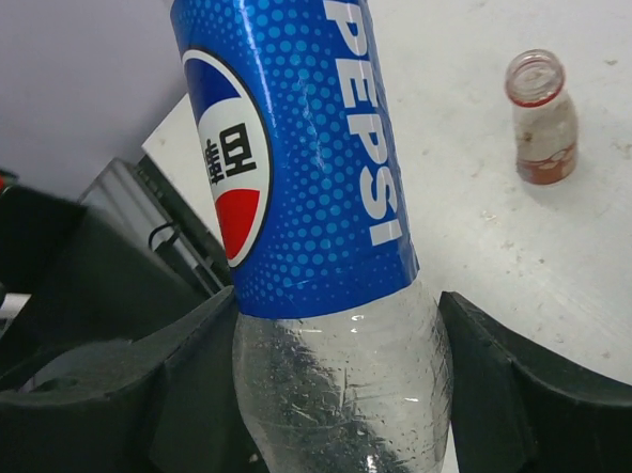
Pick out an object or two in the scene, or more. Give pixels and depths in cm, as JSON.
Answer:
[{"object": "Pepsi bottle", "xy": [306, 175], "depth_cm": 10.2}]

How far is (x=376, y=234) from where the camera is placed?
10.7cm

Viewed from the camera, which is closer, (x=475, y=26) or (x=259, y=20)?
(x=259, y=20)

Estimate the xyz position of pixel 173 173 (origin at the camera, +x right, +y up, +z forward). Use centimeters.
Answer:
(-19.5, 8.7, 65.7)

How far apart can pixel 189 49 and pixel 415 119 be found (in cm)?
43.5

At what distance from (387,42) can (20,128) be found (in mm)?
467

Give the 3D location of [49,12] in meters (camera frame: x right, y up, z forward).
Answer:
(-0.299, 0.253, 0.542)

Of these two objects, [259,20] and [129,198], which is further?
[129,198]

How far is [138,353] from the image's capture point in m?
0.09

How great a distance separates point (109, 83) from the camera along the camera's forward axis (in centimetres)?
63.2

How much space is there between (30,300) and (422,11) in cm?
51.5

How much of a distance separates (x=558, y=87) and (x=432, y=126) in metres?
0.19

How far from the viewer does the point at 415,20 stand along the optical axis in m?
0.55

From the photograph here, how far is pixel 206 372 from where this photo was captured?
108mm

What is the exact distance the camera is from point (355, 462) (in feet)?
0.36

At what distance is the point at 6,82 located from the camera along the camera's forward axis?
56.2 cm

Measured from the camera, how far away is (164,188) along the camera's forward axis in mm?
657

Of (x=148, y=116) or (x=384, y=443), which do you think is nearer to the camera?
(x=384, y=443)
